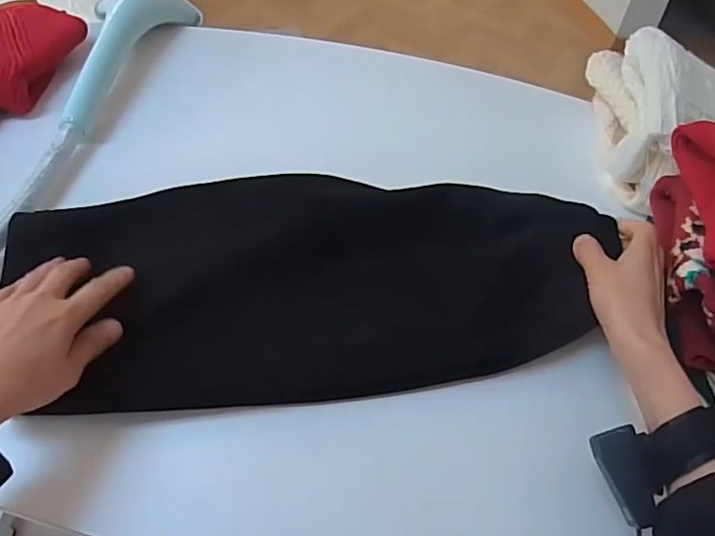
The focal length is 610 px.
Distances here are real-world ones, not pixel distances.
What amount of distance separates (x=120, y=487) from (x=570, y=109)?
61.3cm

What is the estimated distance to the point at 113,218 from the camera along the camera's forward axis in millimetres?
469

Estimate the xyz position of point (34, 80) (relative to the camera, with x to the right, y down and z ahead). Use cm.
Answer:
(-34.7, -22.2, 58.5)

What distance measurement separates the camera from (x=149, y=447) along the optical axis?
14.91 inches

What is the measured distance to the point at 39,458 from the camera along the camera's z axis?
36.4 centimetres

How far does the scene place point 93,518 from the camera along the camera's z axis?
0.349 metres

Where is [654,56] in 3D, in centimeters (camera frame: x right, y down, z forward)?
(29.7, -22.2, 53.4)

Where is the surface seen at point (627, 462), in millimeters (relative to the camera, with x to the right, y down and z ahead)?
(180, 120, 357)

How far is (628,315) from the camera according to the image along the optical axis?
0.379 metres

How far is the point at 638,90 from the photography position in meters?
0.563

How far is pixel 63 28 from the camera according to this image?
63.7cm

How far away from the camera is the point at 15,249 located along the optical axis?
0.434 meters

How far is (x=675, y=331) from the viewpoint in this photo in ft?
1.398
